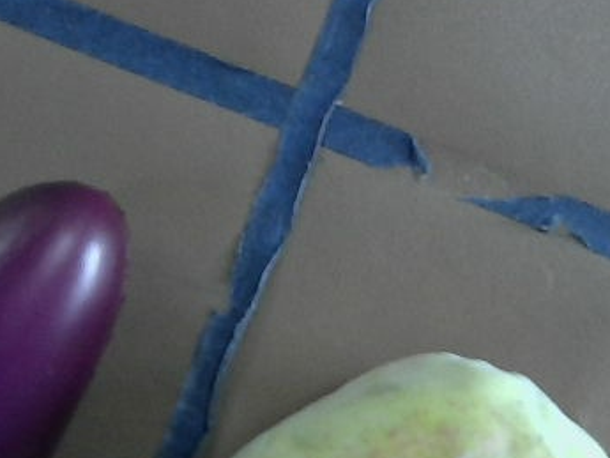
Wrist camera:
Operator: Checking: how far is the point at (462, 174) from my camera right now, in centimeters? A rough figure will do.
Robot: In this image, the depth of the point at (462, 174) is roughly 18 cm.
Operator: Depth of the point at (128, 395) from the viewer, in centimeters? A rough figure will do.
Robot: In this image, the depth of the point at (128, 395) is roughly 18 cm.
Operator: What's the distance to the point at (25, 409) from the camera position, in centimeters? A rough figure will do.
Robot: From the viewpoint of this photo, the point at (25, 409) is 15 cm away.
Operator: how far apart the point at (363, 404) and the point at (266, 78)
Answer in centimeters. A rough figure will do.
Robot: The point at (266, 78) lies at a distance from the point at (363, 404) of about 8 cm.
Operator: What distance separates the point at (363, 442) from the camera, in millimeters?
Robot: Measured from the camera, the point at (363, 442) is 131 mm away.
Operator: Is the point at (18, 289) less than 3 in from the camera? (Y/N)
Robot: N
